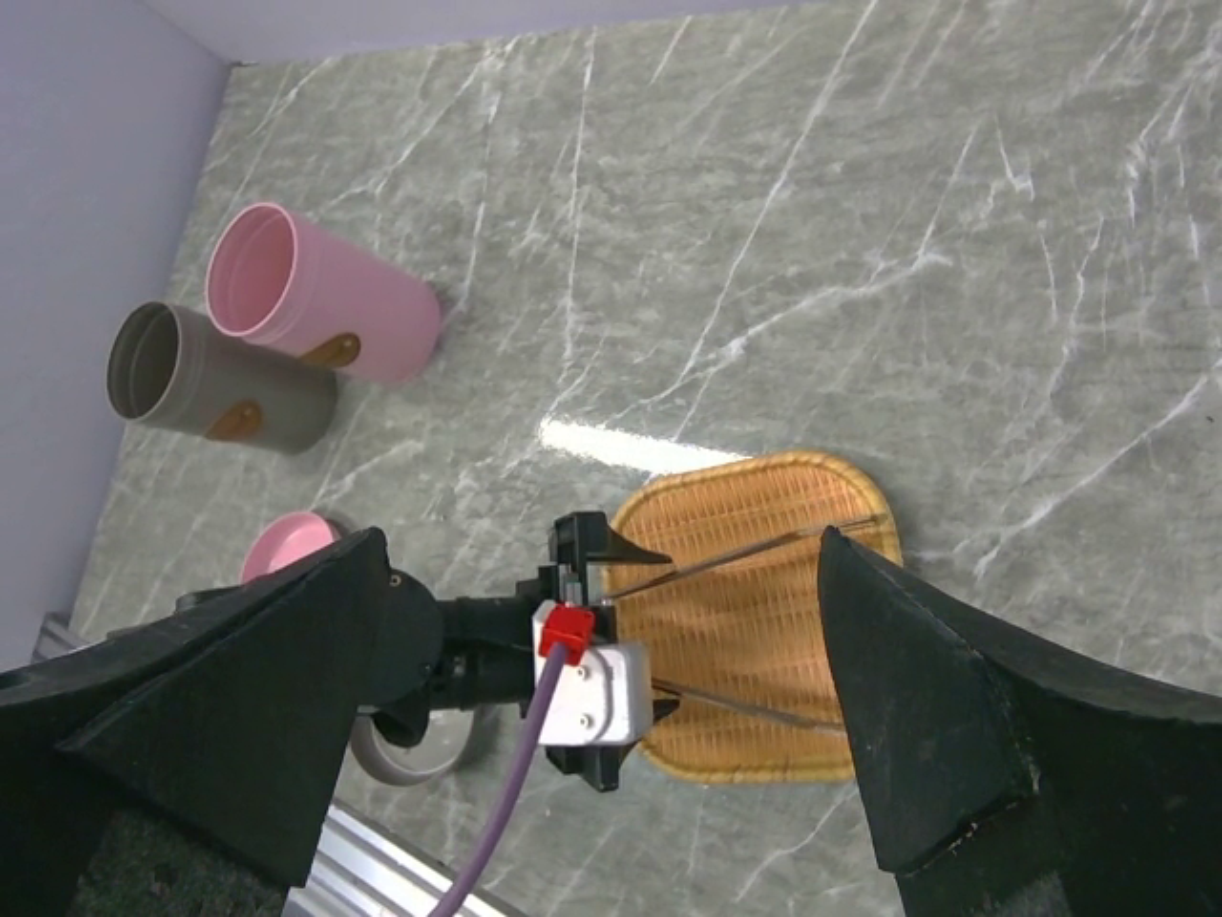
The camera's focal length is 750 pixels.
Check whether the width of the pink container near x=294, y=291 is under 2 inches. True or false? false
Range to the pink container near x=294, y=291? 21.4 inches
